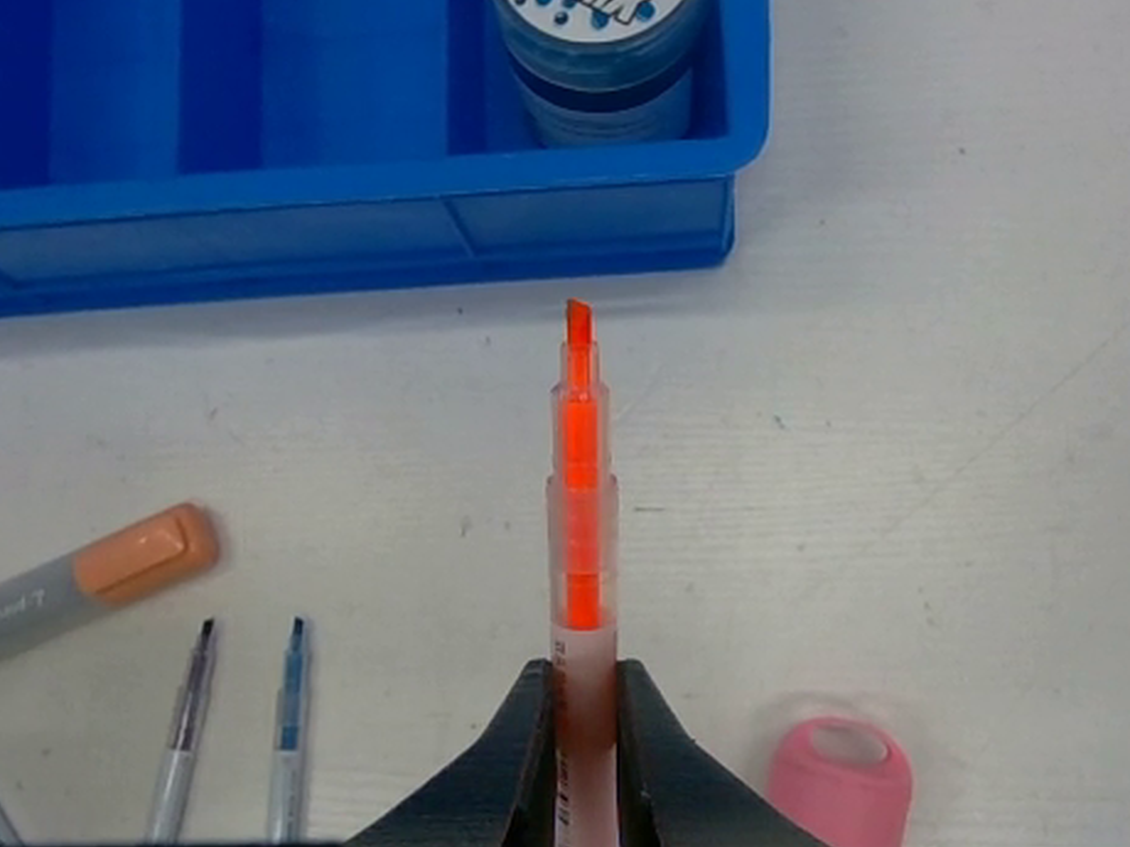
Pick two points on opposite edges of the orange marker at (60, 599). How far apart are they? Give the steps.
Real size: about 2.4 cm
Edges: (44, 563), (72, 626)
Size in the image = sqrt((72 - 44)^2 + (626 - 563)^2) = 69 px
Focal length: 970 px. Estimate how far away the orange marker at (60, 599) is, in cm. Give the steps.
Distance from the camera = focal length * real size / size in the image = 970 * 2.4 / 69 = 33.7 cm
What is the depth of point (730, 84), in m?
0.25
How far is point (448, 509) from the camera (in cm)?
33.2
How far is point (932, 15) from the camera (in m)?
0.33
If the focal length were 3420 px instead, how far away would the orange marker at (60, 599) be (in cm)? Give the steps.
Distance from the camera = focal length * real size / size in the image = 3420 * 2.4 / 69 = 119.0 cm
